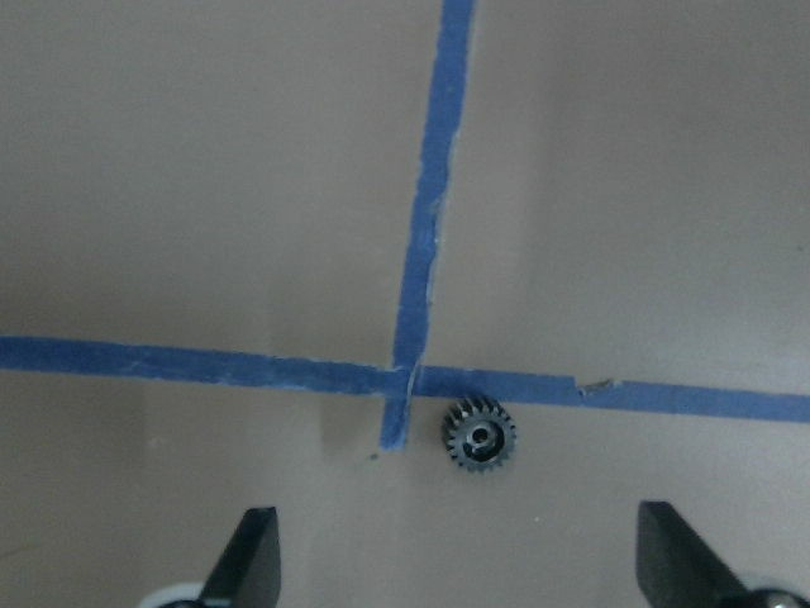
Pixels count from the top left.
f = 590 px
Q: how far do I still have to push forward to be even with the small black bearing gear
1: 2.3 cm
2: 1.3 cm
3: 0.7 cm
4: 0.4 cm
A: 1: 2.3 cm
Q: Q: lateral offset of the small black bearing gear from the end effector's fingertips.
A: 0.9 cm right
